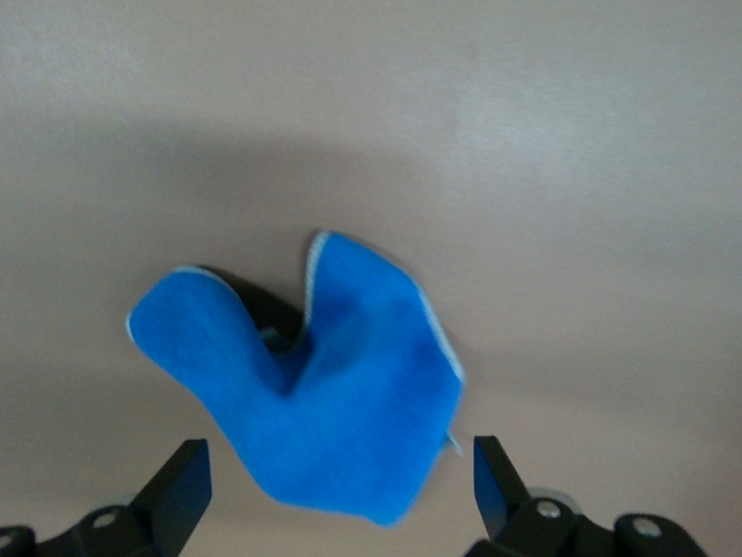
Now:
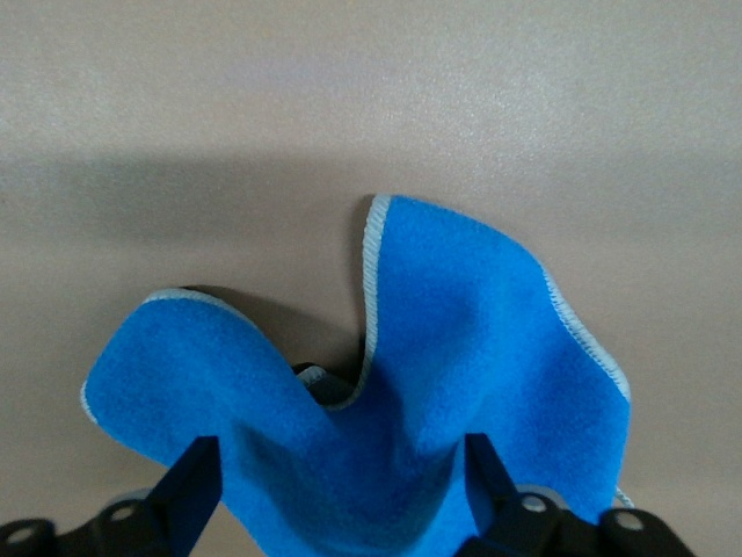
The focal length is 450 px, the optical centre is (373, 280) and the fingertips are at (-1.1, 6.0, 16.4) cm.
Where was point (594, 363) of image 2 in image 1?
[442, 354]
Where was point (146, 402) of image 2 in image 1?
[166, 331]
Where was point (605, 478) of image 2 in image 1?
[437, 425]
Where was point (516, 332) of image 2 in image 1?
[395, 326]
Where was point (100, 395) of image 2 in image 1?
[138, 323]
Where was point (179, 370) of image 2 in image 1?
[188, 315]
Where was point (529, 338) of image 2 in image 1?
[404, 331]
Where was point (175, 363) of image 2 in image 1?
[187, 310]
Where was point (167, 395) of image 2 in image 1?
[179, 329]
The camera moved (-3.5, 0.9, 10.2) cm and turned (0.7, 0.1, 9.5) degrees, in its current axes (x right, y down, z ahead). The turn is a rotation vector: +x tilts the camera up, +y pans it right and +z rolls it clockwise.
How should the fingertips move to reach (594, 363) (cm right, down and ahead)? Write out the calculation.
Match in image 1: (442, 354)
Lens distortion: small
Corrected for the turn = (442, 354) rotated by (-0.7, -0.1, -9.5) degrees = (453, 347)
Shift in x = 453 - 594 = -141 px
Pixels from centre = 453 - 373 = 80 px
Depth = (focal length * move right - pixels from centre * move ahead) / shift = (450 * (-3.5) - 80 * 10.2) / (-141) = (-1575 - 816) / (-141) = -2391 / (-141) = 17.0 cm
Right of the camera = (x - centre x) * depth / focal length = (594 - 373) * 17.0 / 450 = 8.3 cm
Down from the camera = (y - centre y) * depth / focal length = (363 - 280) * 17.0 / 450 = 3.1 cm
Offset = (right, down, depth) - fingertips = (8.3, 3.1, 17.0) - (-1.1, 6.0, 16.4) = (9.4, -2.9, 0.6) cm
If I closed now, would that point be between the fingertips? no
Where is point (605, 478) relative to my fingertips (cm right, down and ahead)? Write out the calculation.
Match in image 1: (437, 425)
Lens distortion: small
Corrected for the turn = (437, 425) rotated by (-0.7, -0.1, -9.5) degrees = (460, 418)
Shift in x = 460 - 605 = -145 px
Pixels from centre = 460 - 373 = 87 px
Depth = (focal length * move right - pixels from centre * move ahead) / shift = (450 * (-3.5) - 87 * 10.2) / (-145) = (-1575 - 887.4) / (-145) = -2462.4 / (-145) = 17.0 cm
Right of the camera ~ 8.9 cm
Down from the camera ~ 7.6 cm
Offset = (right, down, depth) - fingertips = (8.9, 7.6, 17.0) - (-1.1, 6.0, 16.4) = (10.0, 1.6, 0.6) cm
If I closed now, would that point be between the fingertips? no
